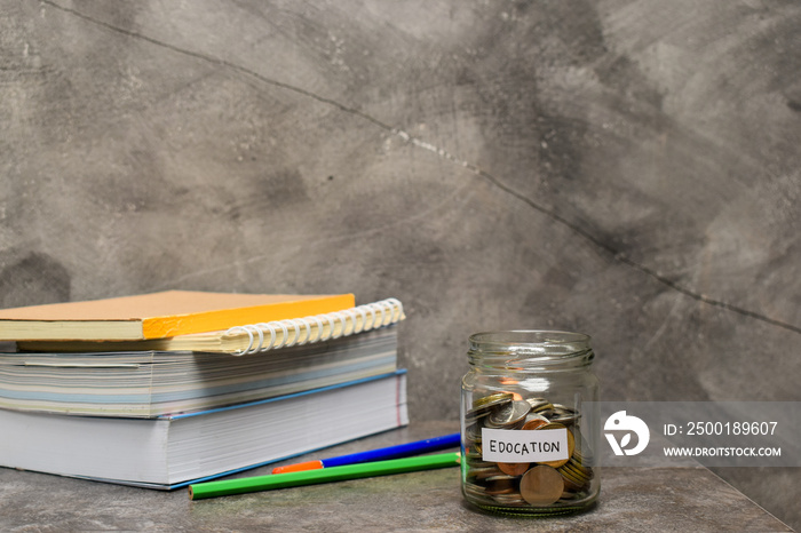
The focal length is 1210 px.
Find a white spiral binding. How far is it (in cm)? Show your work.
Pixel: (322, 335)
Edges: (225, 335), (402, 310)
Apparent size = √((402 - 225)² + (335 - 310)²) = 179 px
Physical size ≈ 10.3 cm
Depth = focal length · physical size / apparent size = 1210 · 10.3 / 179 = 69.6 cm
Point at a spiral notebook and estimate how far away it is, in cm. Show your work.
Pixel: (250, 332)
Edges: (20, 349), (404, 318)
Apparent size = √((404 - 20)² + (349 - 318)²) = 385 px
Physical size ≈ 21.5 cm
Depth = focal length · physical size / apparent size = 1210 · 21.5 / 385 = 67.6 cm
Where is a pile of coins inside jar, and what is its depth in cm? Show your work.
Pixel: (523, 475)
Edges: (465, 420), (586, 493)
Apparent size = √((586 - 465)² + (493 - 420)²) = 141 px
Physical size ≈ 6.9 cm
Depth = focal length · physical size / apparent size = 1210 · 6.9 / 141 = 59.2 cm
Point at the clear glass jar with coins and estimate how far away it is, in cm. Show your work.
Pixel: (530, 422)
Edges: (528, 331), (530, 514)
Apparent size = √((530 - 528)² + (514 - 331)²) = 183 px
Physical size ≈ 9.0 cm
Depth = focal length · physical size / apparent size = 1210 · 9.0 / 183 = 59.5 cm
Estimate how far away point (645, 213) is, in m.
0.834
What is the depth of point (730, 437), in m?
0.846
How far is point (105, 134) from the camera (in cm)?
81.1
